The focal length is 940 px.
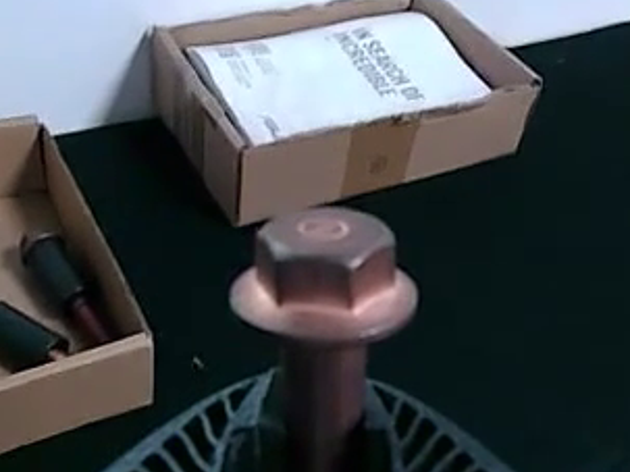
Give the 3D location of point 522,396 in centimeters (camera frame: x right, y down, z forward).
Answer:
(9.3, 7.1, 41.1)

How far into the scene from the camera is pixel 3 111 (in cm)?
48.6

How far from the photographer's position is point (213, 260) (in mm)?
451

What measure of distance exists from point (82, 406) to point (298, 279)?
283 mm

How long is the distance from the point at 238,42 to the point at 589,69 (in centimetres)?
25.1

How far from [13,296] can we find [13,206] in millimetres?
58

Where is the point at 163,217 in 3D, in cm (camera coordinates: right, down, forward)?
(-7.4, -0.9, 46.9)

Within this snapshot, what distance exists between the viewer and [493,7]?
61.2 centimetres

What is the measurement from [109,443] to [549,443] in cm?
18.2

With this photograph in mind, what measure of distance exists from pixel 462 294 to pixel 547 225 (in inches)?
3.10

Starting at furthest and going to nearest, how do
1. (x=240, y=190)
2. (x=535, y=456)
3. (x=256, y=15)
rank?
(x=256, y=15)
(x=240, y=190)
(x=535, y=456)

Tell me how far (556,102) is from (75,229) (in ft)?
1.040

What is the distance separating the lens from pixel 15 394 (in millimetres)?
342

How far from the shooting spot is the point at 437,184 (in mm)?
514

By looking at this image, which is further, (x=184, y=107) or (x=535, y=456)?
(x=184, y=107)

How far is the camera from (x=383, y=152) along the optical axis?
48.3cm

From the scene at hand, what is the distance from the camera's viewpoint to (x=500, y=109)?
0.506m

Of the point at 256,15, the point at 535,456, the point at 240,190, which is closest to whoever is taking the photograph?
the point at 535,456

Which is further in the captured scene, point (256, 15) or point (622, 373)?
point (256, 15)

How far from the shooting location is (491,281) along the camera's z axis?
462 millimetres

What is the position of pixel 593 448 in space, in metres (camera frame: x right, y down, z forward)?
(0.120, 0.091, 0.394)

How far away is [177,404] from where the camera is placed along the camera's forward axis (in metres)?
0.388

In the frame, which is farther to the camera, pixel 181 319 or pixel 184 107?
pixel 184 107
